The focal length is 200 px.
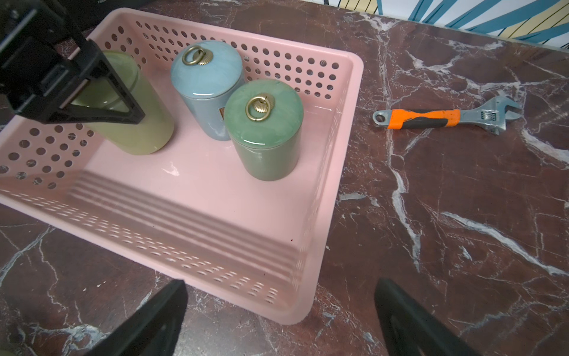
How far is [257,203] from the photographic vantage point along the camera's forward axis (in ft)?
0.83

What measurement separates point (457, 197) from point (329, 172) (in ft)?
0.63

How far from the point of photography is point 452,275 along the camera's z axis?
0.22m

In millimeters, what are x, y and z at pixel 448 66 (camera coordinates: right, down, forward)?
(276, -166, 325)

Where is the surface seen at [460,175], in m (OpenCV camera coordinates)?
(0.234, 0.000, 0.258)

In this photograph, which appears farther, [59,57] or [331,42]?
[331,42]

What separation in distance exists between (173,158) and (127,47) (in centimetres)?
17.1

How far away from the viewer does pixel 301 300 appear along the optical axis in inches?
5.60

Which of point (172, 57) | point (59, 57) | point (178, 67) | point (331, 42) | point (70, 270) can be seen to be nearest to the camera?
point (59, 57)

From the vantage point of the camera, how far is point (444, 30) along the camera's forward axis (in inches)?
13.98

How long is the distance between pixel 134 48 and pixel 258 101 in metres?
0.26

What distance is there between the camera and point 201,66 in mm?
210

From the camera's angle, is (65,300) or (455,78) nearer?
(65,300)

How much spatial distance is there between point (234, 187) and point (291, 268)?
115 mm

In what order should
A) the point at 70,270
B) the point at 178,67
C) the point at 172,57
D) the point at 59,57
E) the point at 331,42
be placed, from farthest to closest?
the point at 331,42 > the point at 172,57 > the point at 70,270 > the point at 178,67 > the point at 59,57

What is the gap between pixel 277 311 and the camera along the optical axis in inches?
5.54

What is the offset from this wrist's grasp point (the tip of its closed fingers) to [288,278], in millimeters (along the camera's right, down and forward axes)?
(10, 56, 125)

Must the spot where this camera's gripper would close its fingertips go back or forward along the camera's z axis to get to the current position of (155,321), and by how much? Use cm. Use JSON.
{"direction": "back", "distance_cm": 2.2}

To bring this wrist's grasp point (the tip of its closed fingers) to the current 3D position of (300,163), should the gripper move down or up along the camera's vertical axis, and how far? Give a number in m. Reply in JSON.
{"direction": "up", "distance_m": 0.065}

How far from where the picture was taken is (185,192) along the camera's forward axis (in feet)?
0.86

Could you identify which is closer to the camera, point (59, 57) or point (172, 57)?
point (59, 57)

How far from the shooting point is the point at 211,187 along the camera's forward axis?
0.863 feet

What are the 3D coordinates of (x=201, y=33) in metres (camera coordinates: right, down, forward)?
(-0.103, -0.173, 0.262)

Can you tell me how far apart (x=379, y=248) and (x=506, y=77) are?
33.7 centimetres

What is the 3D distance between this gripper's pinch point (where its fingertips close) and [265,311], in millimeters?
60

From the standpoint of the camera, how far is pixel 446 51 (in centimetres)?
33.6

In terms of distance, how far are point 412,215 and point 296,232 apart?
14.3 cm
